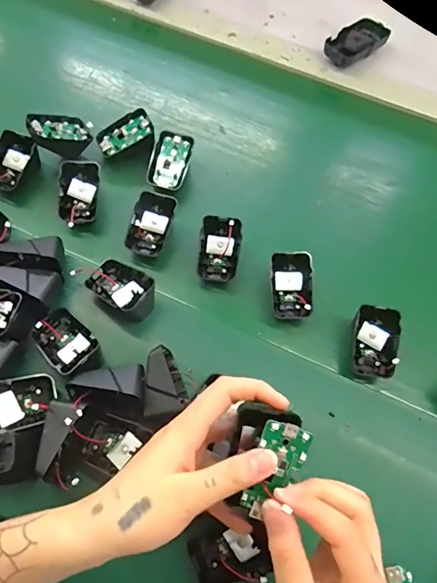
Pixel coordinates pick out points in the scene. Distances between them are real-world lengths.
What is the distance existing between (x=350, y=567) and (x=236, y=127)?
0.514 m

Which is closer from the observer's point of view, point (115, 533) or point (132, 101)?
point (115, 533)

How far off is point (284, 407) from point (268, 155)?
379 millimetres

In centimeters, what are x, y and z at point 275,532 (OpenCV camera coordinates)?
(3.3, 13.8, 25.0)

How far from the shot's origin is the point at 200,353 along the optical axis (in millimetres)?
449

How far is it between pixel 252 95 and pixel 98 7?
287 millimetres

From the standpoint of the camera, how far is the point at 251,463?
0.273 m

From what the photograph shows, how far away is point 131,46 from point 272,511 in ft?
2.220

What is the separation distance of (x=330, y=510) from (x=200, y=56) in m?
0.637

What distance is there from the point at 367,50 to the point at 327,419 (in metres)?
0.525

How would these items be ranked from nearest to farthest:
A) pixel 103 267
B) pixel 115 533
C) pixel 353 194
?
pixel 115 533
pixel 103 267
pixel 353 194

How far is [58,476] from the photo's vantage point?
37.3cm

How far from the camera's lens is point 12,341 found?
40.9cm

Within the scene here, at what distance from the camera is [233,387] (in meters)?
0.285

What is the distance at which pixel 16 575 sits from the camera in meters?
0.264

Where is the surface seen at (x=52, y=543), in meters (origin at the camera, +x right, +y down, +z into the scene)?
(-0.099, 0.150, 0.260)

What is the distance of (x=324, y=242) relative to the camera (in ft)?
1.708

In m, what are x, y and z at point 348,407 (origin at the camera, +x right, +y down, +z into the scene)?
(0.124, 0.111, 0.419)

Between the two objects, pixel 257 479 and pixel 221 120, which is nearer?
pixel 257 479

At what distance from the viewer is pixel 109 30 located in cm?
67.4

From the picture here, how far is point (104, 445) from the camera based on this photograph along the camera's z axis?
0.390 meters

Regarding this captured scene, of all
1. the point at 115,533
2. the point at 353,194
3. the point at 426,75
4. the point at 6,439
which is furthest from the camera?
the point at 426,75

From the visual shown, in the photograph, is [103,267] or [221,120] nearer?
[103,267]
